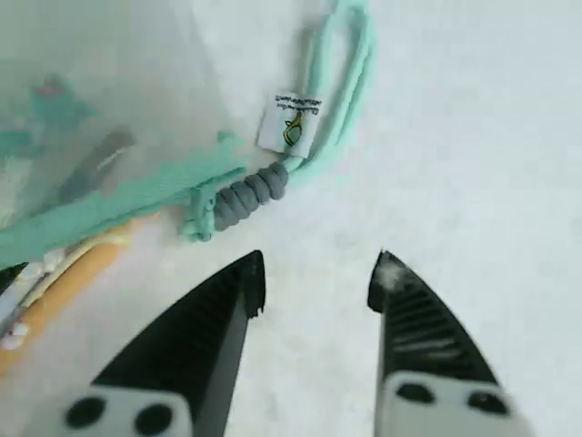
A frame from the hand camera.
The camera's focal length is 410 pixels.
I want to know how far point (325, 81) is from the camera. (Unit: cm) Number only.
21.8

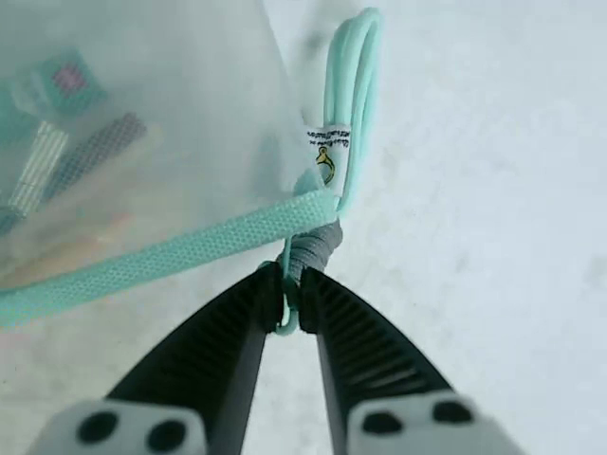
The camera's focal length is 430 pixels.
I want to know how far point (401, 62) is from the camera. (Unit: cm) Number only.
21.8

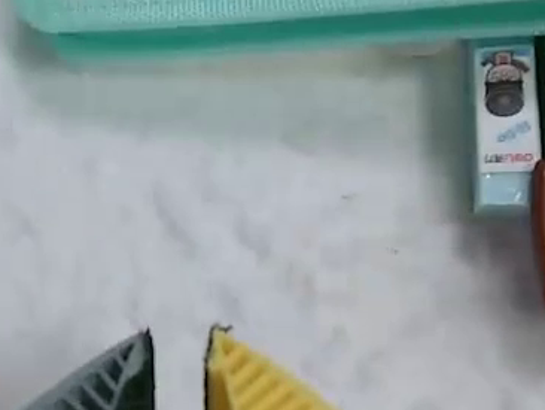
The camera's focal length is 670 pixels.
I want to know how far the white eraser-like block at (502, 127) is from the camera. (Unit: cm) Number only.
18.6

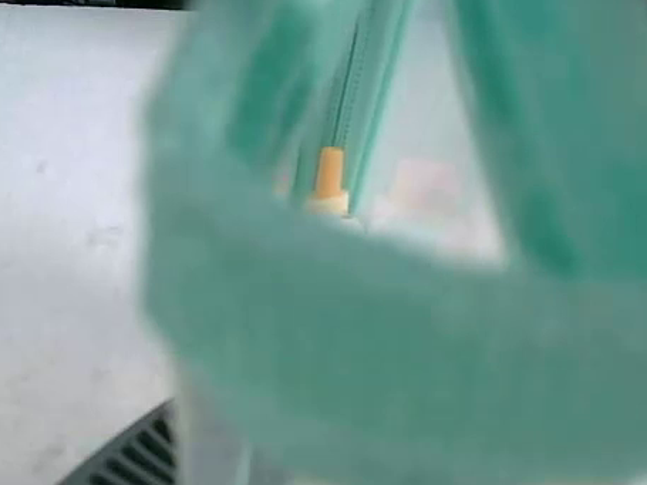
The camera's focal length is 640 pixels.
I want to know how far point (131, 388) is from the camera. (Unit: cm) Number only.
26.6

